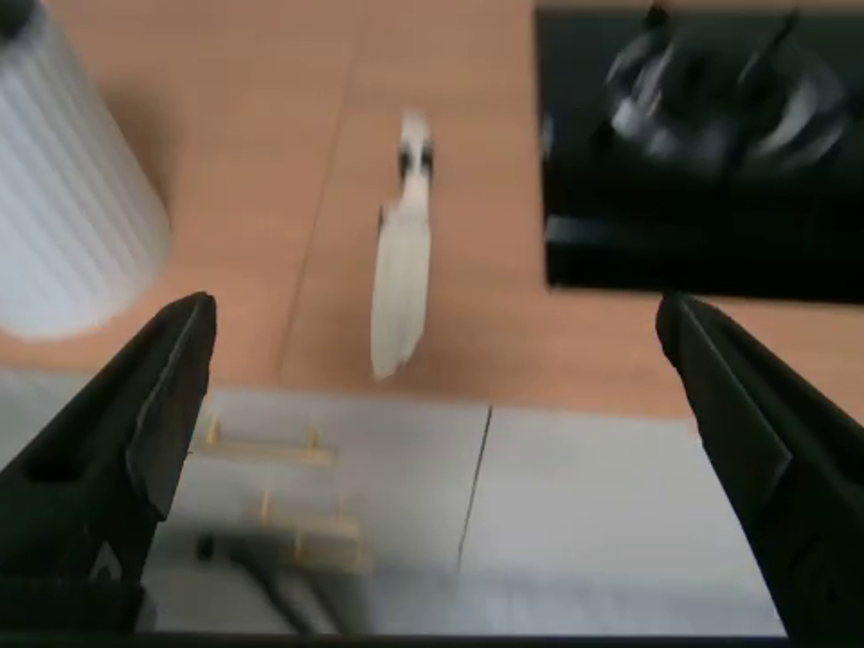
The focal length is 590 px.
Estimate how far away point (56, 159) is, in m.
0.357
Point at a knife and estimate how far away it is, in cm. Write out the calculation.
Position in the image: (405, 227)
Endpoints: (379, 244), (429, 248)
Span in pixels = √((429 − 379)² + (248 − 244)²) = 50 px
Real span ≈ 3.8 cm
Depth = focal length × real span ÷ span in pixels = 590 × 3.8 ÷ 50 = 44.8 cm
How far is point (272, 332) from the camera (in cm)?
42.8
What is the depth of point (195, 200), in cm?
49.7
